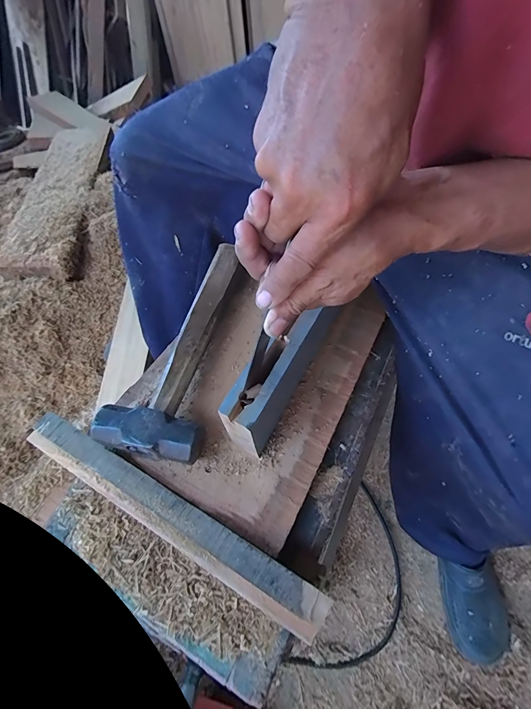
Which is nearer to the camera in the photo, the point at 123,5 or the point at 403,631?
the point at 403,631

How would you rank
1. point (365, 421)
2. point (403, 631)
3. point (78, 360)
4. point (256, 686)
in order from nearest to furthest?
point (256, 686)
point (365, 421)
point (403, 631)
point (78, 360)

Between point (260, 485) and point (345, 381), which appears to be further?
point (345, 381)

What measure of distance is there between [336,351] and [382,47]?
30.2 cm

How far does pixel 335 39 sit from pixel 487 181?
0.143m

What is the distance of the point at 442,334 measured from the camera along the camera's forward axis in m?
0.324

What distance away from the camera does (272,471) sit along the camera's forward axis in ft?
1.085

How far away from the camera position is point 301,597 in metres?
0.264

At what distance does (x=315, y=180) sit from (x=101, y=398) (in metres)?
0.665

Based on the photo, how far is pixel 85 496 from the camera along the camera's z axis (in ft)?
1.145

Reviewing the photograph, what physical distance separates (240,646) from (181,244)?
52.3cm

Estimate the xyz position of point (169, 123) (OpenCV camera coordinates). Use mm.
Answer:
(-127, -304, 441)

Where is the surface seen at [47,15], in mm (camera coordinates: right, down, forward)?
(-1100, -1712, 1690)

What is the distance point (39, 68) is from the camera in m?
1.846

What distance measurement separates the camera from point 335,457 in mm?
360

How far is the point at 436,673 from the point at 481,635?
4.02 inches

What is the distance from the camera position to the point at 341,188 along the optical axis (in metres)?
0.160

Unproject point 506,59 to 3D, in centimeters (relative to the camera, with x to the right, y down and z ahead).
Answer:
(12.3, -15.1, 17.1)

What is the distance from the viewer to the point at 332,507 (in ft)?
1.086

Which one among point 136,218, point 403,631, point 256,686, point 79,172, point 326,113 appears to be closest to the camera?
point 326,113

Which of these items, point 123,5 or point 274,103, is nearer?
point 274,103

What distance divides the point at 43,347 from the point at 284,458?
668 mm

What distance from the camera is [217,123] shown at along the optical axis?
0.419 meters
